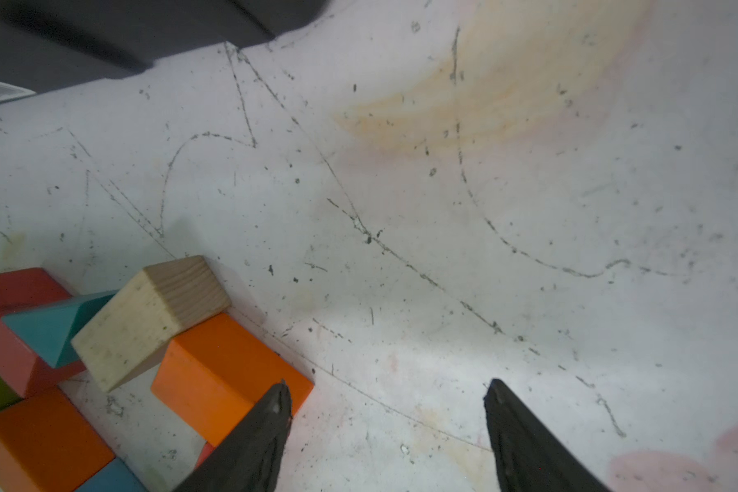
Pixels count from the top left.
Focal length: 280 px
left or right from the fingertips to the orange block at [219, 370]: left
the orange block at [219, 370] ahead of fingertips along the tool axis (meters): 0.019
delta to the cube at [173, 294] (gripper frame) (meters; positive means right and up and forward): -0.092, +0.016, +0.034
